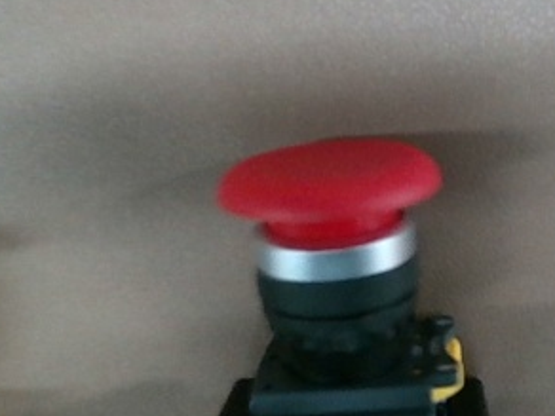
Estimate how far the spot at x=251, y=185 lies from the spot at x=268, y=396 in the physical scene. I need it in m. 0.039
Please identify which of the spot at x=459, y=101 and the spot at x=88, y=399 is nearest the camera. spot at x=459, y=101
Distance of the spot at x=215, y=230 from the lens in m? 0.161
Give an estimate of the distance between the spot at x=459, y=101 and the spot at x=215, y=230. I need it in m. 0.058
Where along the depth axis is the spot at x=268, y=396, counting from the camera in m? 0.139
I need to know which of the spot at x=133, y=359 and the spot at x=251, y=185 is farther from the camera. spot at x=133, y=359
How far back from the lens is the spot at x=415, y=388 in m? 0.135
